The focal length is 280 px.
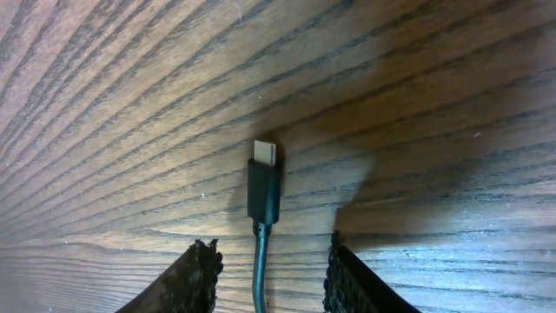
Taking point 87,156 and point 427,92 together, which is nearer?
point 427,92

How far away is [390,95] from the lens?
0.239 ft

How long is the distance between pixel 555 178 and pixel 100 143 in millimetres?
158

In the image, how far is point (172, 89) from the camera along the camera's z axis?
0.321 ft

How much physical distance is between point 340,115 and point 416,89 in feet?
0.067

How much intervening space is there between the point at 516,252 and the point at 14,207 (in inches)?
10.65

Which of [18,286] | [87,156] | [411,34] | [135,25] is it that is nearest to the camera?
[411,34]

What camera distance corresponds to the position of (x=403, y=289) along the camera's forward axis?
0.099 metres

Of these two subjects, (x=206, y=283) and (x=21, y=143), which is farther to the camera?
(x=21, y=143)

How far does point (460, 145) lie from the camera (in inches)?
2.83

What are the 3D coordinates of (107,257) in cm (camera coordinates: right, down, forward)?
(-10.4, 6.3, 17.2)

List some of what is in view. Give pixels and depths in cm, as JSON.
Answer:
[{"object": "charger", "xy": [264, 188], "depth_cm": 9.2}]

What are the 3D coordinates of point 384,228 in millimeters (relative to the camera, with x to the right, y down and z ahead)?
(35, 24, 91)

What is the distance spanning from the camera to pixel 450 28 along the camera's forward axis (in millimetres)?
62

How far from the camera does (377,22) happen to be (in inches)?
2.64

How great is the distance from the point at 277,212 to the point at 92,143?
9.3 centimetres

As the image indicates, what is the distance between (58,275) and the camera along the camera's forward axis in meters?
0.216

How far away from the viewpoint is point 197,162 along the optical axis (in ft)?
0.357
